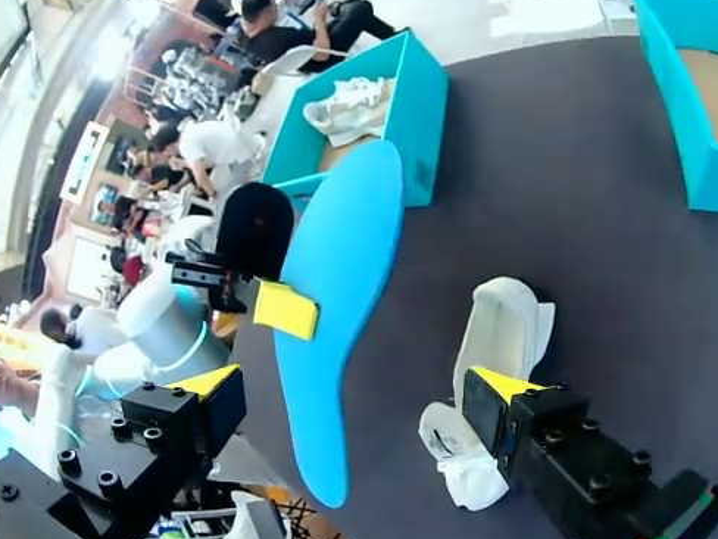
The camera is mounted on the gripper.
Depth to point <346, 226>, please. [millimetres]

170 mm

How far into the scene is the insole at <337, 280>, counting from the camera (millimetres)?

163 mm

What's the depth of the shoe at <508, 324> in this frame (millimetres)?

302 mm

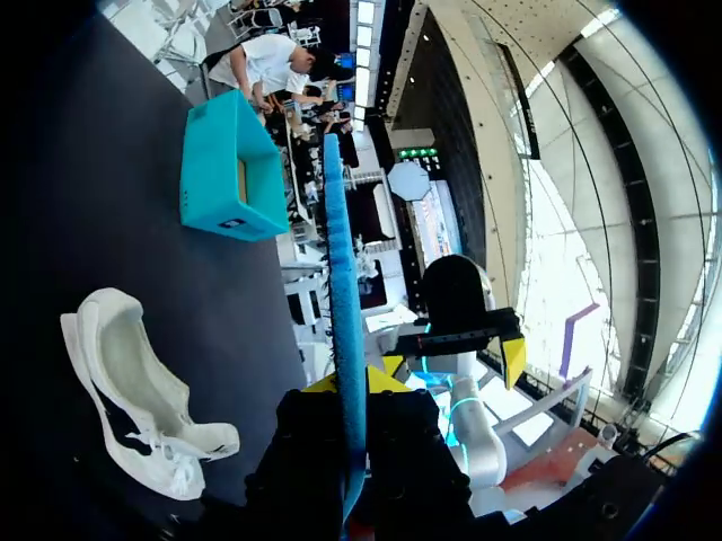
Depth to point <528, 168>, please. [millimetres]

3922 mm

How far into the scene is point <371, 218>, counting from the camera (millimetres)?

6940 mm

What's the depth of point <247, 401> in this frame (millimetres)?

475 mm

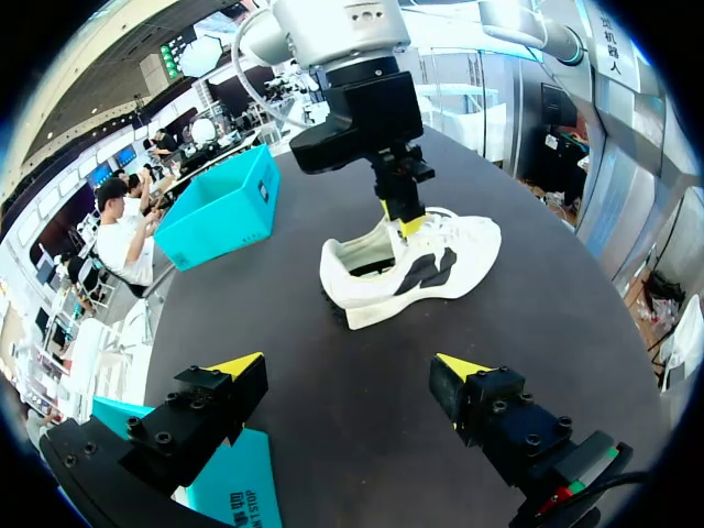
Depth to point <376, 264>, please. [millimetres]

332 mm

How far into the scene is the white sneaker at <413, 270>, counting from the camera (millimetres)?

273 mm

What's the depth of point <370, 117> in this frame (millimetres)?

150 mm

